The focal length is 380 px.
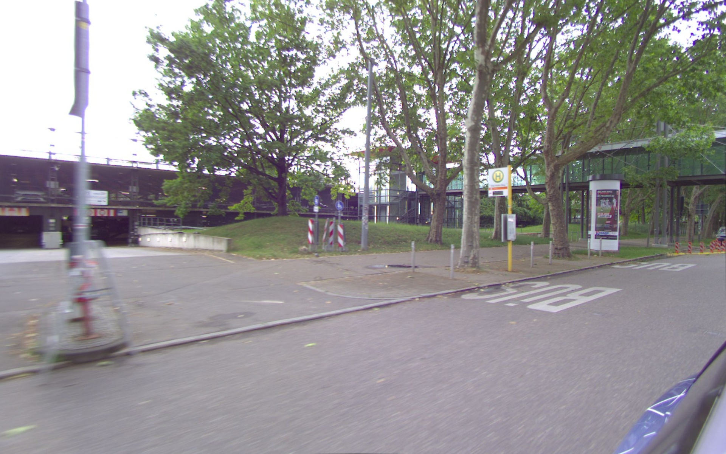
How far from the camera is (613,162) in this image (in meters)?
30.9

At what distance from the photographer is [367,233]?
21.4 metres

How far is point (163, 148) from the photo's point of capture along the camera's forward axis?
796 inches

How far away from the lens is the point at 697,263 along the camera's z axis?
605 inches

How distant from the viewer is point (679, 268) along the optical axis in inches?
531

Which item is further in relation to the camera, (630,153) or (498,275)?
(630,153)

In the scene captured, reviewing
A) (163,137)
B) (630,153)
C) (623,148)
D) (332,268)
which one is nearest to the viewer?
(332,268)

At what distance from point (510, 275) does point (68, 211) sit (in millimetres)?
29955

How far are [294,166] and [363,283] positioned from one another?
20355mm

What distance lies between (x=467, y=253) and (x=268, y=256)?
702cm

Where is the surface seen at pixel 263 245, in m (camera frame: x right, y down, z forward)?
(-4.09, 0.95, 16.24)

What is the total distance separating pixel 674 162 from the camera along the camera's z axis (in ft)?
83.3

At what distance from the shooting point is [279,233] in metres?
18.6

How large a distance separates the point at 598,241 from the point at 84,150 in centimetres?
2201

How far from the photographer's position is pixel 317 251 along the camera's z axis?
14.8 metres

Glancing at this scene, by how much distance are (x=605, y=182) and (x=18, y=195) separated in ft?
118

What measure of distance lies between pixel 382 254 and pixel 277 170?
37.2ft

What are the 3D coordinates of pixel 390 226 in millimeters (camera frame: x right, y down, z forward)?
(2189, 281, 25840)

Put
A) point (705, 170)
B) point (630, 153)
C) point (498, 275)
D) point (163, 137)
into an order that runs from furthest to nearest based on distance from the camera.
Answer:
point (630, 153)
point (705, 170)
point (163, 137)
point (498, 275)

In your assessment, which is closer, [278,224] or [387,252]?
[387,252]

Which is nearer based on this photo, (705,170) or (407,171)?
(407,171)

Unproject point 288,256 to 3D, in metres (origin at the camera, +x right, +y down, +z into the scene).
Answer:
(-2.63, 1.23, 14.20)

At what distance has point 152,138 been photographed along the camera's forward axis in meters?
17.4
